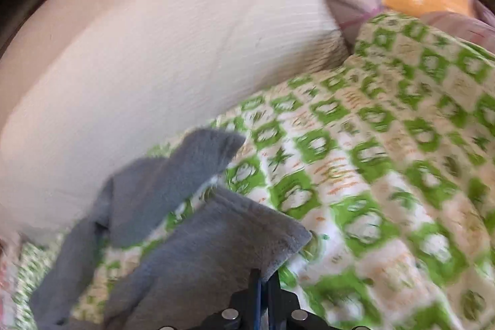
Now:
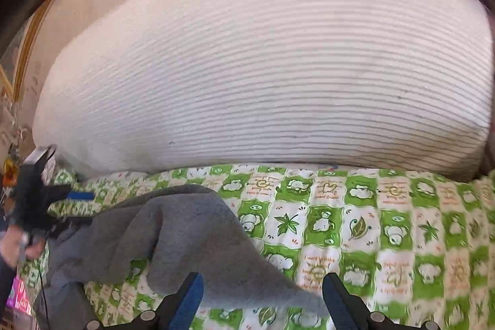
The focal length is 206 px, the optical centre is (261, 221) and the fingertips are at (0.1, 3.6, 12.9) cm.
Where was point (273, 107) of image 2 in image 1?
[177, 93]
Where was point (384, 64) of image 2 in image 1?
[239, 28]
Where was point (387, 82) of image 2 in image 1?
[245, 39]
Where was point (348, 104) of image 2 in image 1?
[226, 65]
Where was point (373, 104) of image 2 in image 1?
[242, 57]
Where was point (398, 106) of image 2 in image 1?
[260, 49]
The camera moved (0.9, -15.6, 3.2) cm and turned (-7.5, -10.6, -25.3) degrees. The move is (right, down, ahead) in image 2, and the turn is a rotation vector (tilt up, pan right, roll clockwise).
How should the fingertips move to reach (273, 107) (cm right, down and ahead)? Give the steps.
In image 1: (177, 93)
Lens distortion: too large to triangulate
Depth by eye ~ 25.0 cm
Right of the camera ~ 1.6 cm
Down from the camera ~ -15.4 cm
From the fingertips = (right, down, depth) - fingertips = (1.6, -15.4, 25.0) - (0.1, 3.6, 12.9) = (1.5, -19.0, 12.1) cm
Would closing now pinch that exact spot? no
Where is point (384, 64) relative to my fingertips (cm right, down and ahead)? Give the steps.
In image 1: (239, 28)
Lens distortion: too large to triangulate
Depth by eye ~ 15.3 cm
Right of the camera ~ 14.1 cm
Down from the camera ~ -18.1 cm
From the fingertips = (right, down, depth) - fingertips = (14.1, -18.1, 15.3) - (0.1, 3.6, 12.9) = (14.0, -21.7, 2.4) cm
Would closing now pinch that exact spot? no
